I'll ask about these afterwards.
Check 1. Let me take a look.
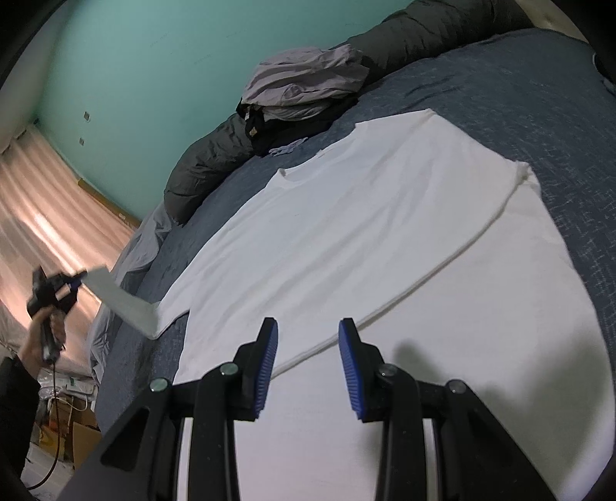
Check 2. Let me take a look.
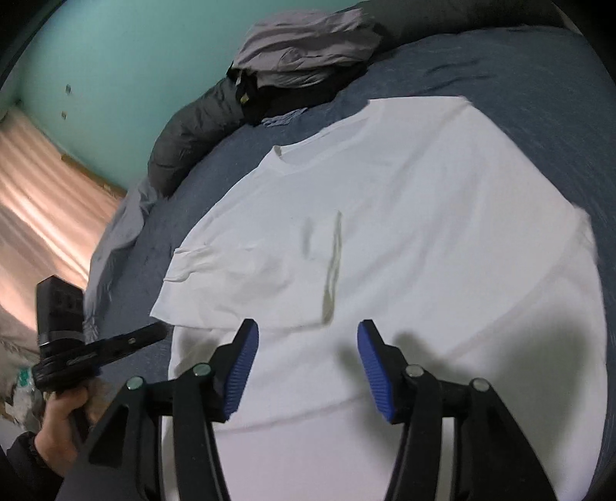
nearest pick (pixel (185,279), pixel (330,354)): Pixel (330,354)
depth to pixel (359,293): 7 inches
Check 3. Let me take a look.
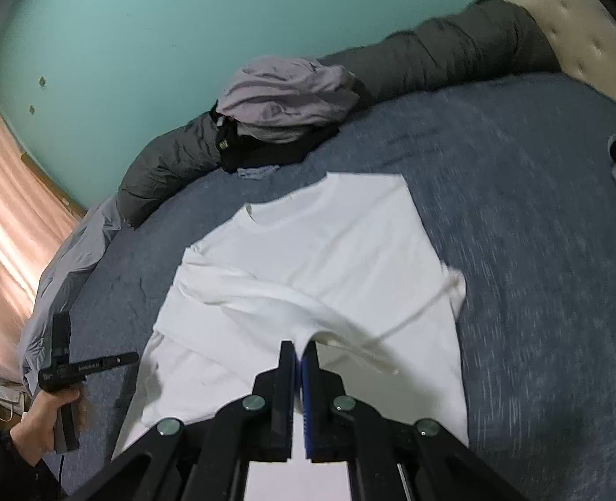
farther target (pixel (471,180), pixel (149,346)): Pixel (149,346)
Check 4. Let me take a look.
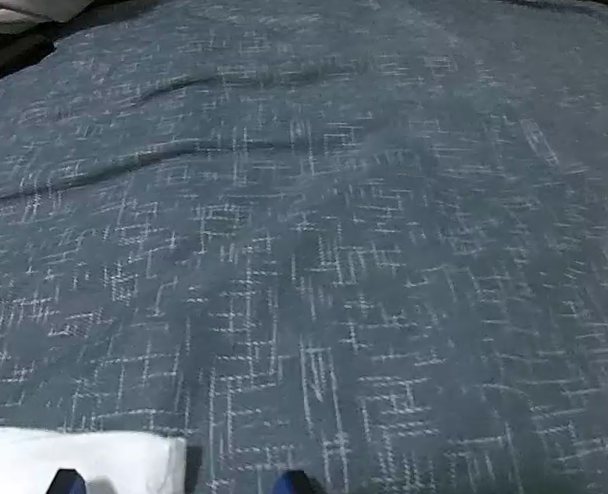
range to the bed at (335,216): 7 inches
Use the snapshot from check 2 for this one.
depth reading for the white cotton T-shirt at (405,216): 7 inches
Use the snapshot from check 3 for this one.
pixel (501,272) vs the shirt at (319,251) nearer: Pixel (501,272)
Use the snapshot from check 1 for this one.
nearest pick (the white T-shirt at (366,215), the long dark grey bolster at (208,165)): The white T-shirt
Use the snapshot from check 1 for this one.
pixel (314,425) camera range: 6 inches
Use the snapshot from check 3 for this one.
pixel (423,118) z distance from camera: 21 inches
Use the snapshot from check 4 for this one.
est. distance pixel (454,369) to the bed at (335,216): 3 inches
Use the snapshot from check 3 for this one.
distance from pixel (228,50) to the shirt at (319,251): 41 inches
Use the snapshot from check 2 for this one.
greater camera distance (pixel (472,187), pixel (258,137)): Pixel (258,137)
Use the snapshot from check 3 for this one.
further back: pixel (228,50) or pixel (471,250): Pixel (228,50)
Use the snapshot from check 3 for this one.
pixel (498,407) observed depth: 6 inches
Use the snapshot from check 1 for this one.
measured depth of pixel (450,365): 4 inches
